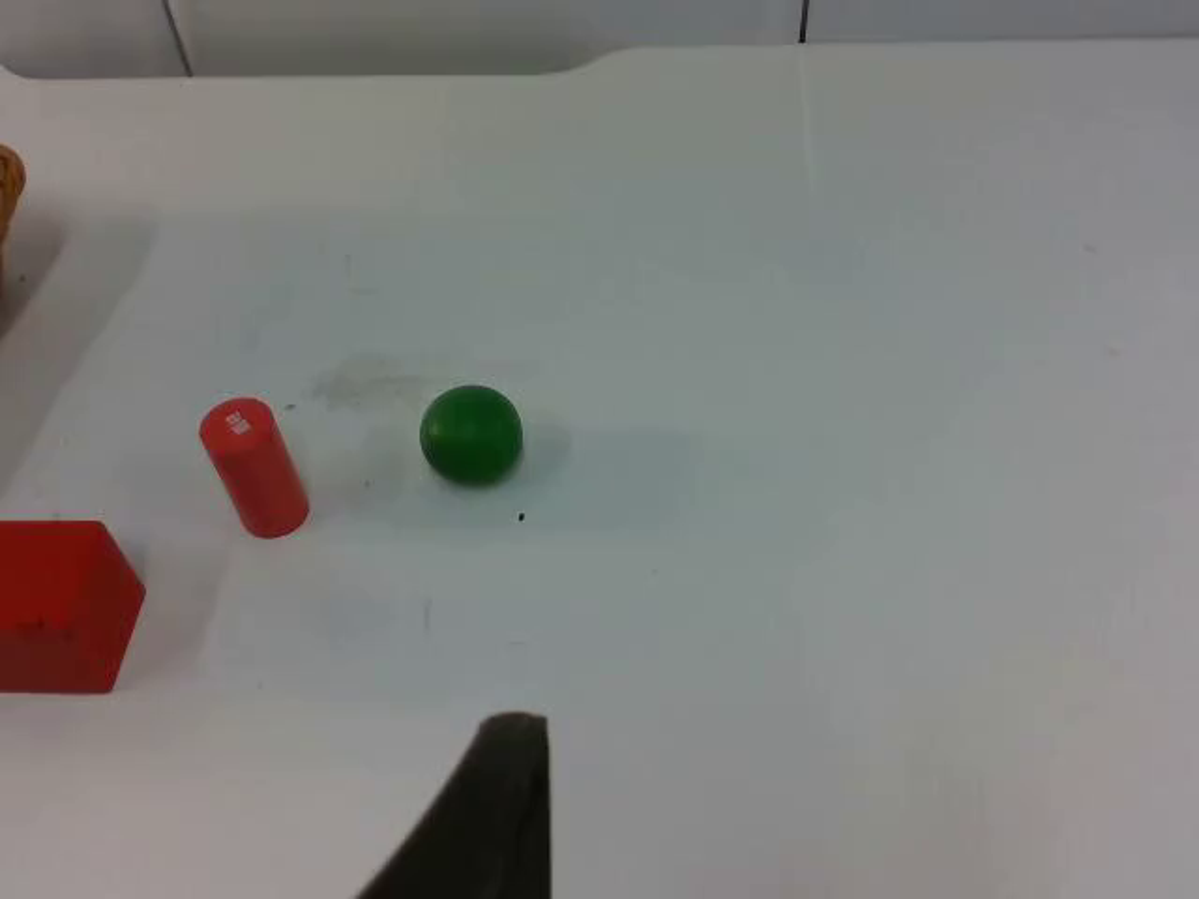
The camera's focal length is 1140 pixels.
closer: the ball @ (473,439) or the red block @ (72,594) ... The red block
true width of the ball @ (473,439) ... 4.2 cm
